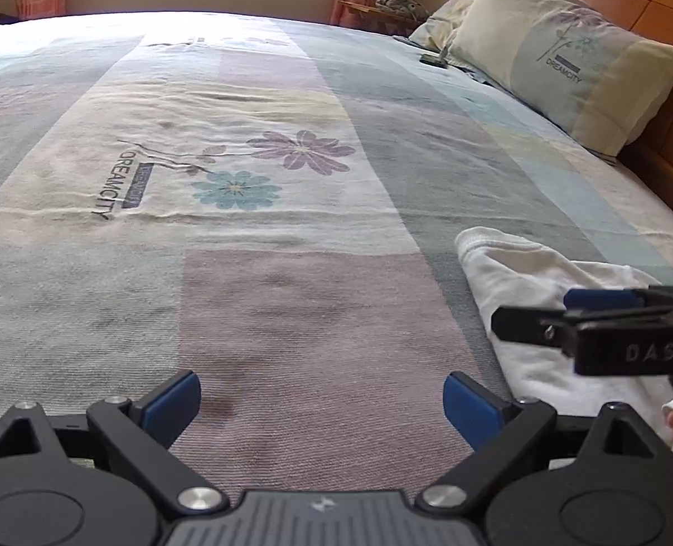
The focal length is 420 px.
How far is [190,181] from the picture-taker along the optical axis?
32.5 centimetres

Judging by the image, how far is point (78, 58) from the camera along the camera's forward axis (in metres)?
0.554

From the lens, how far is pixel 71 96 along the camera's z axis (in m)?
0.417

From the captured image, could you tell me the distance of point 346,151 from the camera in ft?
1.401

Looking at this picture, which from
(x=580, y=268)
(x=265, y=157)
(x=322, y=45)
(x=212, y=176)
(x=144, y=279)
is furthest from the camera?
(x=322, y=45)

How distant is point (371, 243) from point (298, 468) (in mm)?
183

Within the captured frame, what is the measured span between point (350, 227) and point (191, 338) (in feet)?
0.523

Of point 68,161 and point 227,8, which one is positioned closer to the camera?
point 68,161

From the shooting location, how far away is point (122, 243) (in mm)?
251

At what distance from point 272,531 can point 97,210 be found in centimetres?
28.4

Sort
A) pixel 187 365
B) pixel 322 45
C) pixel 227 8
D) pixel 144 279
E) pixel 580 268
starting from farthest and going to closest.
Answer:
1. pixel 227 8
2. pixel 322 45
3. pixel 580 268
4. pixel 144 279
5. pixel 187 365

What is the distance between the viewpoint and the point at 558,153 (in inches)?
25.59

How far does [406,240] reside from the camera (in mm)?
323

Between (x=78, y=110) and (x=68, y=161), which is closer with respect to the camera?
(x=68, y=161)

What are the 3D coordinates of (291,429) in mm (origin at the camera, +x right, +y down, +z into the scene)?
(-20, 73, 183)

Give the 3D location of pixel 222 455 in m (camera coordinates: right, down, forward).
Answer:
(-0.050, 0.080, 0.165)

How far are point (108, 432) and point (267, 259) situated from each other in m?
0.201

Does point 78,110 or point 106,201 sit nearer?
point 106,201

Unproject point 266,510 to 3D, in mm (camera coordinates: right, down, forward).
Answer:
(-11, 38, 59)

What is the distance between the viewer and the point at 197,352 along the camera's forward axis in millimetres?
203

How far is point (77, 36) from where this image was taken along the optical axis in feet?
2.329

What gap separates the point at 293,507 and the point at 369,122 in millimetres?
504

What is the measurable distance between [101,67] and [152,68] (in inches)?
3.56
